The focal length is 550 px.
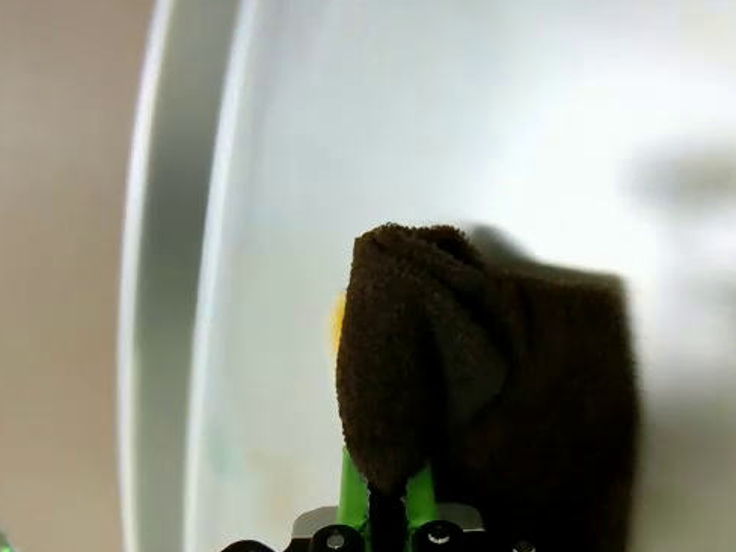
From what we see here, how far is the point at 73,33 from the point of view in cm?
23.6

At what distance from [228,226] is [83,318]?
12.2cm

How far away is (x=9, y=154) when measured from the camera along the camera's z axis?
27.8cm

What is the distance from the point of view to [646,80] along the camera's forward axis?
122 mm

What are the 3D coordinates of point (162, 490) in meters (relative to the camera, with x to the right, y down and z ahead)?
(-0.088, 0.091, 0.212)

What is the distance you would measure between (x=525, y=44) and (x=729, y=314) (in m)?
0.088

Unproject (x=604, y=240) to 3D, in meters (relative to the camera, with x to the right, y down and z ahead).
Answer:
(0.060, -0.010, 0.132)

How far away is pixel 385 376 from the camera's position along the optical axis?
0.120 m

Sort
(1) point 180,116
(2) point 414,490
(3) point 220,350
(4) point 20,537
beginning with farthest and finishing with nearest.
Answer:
(4) point 20,537 > (3) point 220,350 > (1) point 180,116 > (2) point 414,490

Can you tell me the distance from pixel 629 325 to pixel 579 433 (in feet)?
0.101

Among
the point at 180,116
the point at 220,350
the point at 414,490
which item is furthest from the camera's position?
the point at 220,350

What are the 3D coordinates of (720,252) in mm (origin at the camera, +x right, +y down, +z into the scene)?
(88, -7, 118)

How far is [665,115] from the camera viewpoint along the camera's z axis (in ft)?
0.397

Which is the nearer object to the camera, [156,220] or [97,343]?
[156,220]

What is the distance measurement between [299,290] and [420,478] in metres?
0.080

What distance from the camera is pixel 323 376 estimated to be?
0.579 ft

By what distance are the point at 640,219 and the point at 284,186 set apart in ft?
0.355

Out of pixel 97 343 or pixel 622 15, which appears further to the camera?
pixel 97 343

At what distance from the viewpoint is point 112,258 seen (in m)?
0.235

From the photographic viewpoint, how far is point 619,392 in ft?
0.429

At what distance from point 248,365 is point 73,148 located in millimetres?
150

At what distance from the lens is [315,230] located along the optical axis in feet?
0.565

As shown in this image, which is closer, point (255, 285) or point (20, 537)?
point (255, 285)
